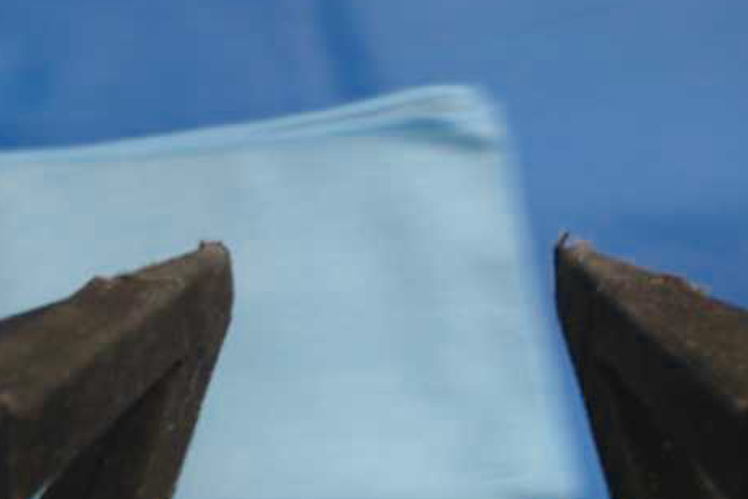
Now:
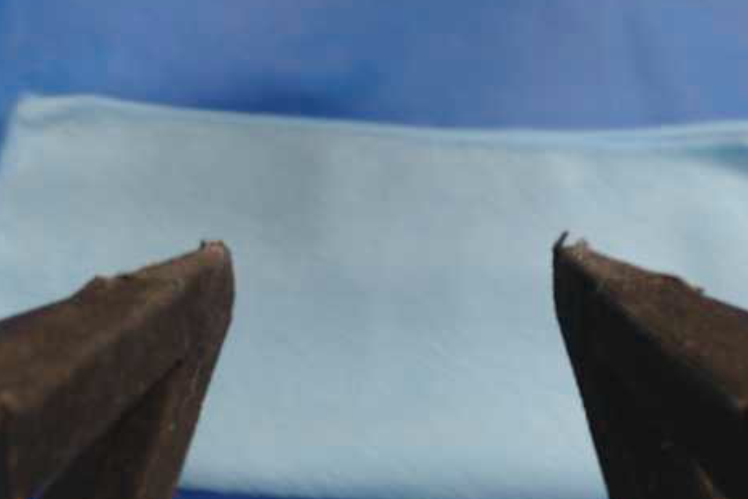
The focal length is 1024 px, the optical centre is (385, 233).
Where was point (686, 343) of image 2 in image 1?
on the gripper
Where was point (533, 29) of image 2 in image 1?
[213, 2]
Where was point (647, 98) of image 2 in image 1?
[336, 71]
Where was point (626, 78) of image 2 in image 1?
[313, 49]
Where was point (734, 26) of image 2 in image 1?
out of view
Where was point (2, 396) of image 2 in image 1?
on the gripper
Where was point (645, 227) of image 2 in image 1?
[338, 225]
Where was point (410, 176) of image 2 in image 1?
[91, 201]
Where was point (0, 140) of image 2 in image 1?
out of view
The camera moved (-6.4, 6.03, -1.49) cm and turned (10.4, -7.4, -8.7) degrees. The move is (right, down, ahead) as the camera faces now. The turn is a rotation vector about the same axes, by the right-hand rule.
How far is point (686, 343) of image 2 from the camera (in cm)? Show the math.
Same point in image 1: it moves with the camera, so can't triangulate
Depth: about 10.1 cm
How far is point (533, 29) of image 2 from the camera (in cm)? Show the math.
Same point in image 1: (213, 2)
Lens distortion: small
With the camera's turn undone = (213, 2) rotated by (-10.4, 7.4, 8.7) degrees = (371, 180)
Disparity in x = 371 - 533 = -162 px
Pixels from centre = 371 - 385 = -14 px
Depth = (focal length * move right - pixels from centre * move ahead) / disparity = (1024 * (-6.4) - (-14) * (-1.49)) / (-162) = (-6553.6 - 20.86) / (-162) = -6574.46 / (-162) = 40.6 cm
